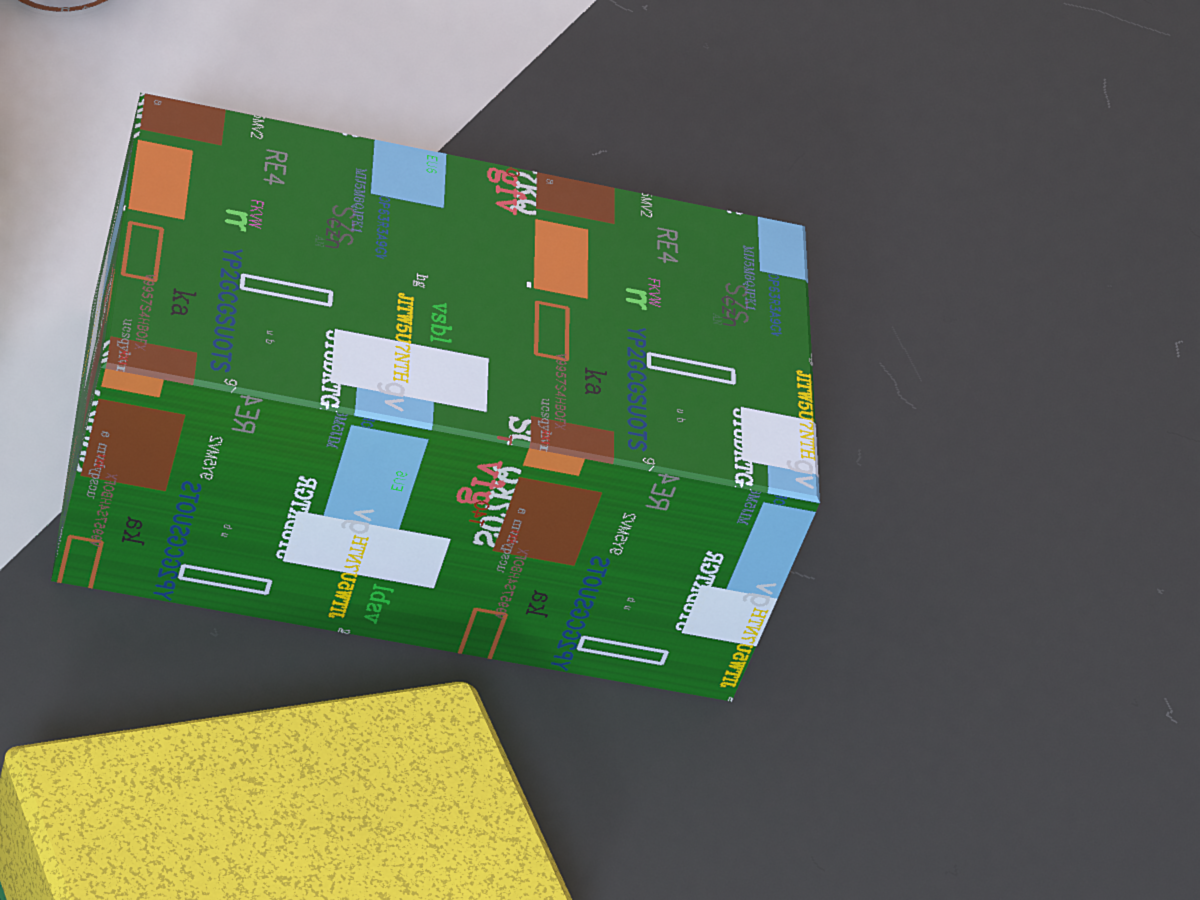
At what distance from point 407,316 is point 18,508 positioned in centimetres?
8.7

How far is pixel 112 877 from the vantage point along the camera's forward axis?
1.990 feet

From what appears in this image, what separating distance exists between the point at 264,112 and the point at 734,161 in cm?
10.8

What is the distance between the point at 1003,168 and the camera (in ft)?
2.800

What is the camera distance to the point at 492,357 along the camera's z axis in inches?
26.63

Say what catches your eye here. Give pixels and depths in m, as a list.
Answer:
- box [441,403]: 0.665 m

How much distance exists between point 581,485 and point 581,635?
0.041 metres

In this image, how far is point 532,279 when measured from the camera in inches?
27.33

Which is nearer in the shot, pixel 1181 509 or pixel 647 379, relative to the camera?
pixel 647 379

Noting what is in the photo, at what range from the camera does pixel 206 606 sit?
0.694 meters

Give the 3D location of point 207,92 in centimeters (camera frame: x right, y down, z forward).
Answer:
(-8.6, -7.8, 79.9)

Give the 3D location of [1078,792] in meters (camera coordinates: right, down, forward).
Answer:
(0.094, 0.068, 0.722)

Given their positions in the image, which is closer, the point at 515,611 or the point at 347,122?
the point at 515,611

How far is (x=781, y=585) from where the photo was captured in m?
0.689

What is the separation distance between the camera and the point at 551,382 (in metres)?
0.676

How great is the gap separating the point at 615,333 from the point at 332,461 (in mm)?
62

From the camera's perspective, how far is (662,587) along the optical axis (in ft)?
2.264

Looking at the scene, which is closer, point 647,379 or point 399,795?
point 399,795
